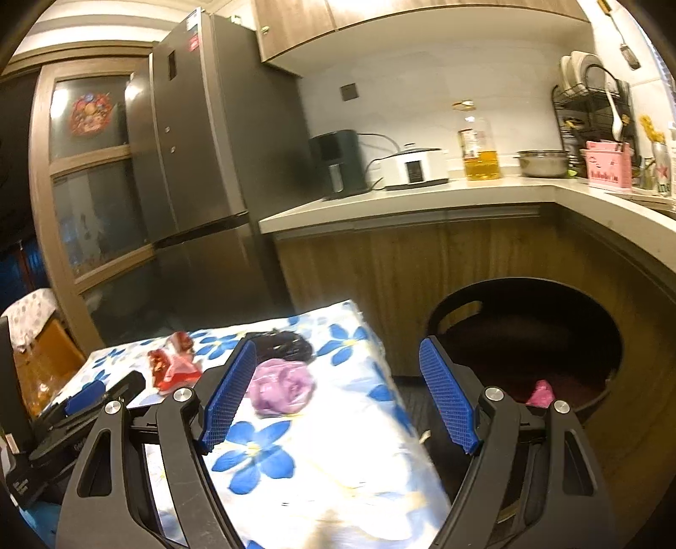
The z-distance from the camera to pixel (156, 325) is 1198 mm.
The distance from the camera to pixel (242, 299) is 956 mm.
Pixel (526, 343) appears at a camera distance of 290 mm.
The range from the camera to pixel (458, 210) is 667 mm.
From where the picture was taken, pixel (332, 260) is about 888 mm away.
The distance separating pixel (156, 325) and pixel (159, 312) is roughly 76 mm.
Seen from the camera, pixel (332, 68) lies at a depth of 1062 mm.
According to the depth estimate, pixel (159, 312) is 1216 mm from the camera.
